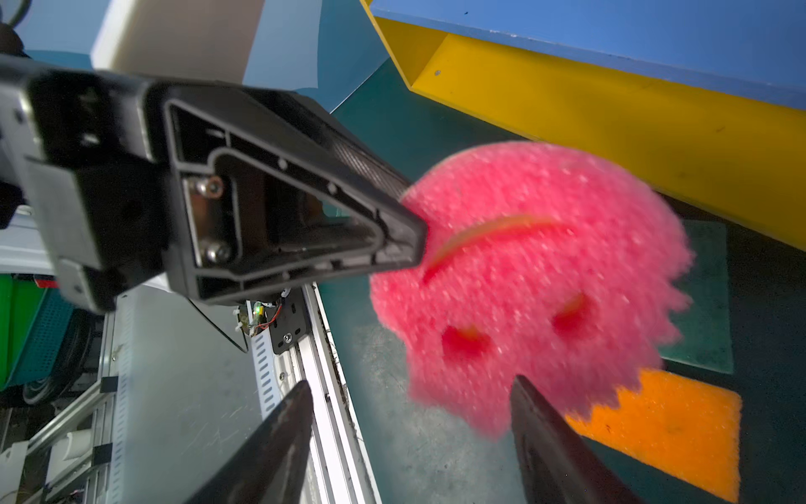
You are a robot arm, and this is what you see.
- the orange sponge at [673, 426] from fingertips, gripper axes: Right by 208 millimeters, down by 138 millimeters, forward by 67 millimeters.
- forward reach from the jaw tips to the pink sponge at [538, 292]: 11 millimeters.
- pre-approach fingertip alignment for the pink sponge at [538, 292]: Right by 44 millimeters, up by 30 millimeters.
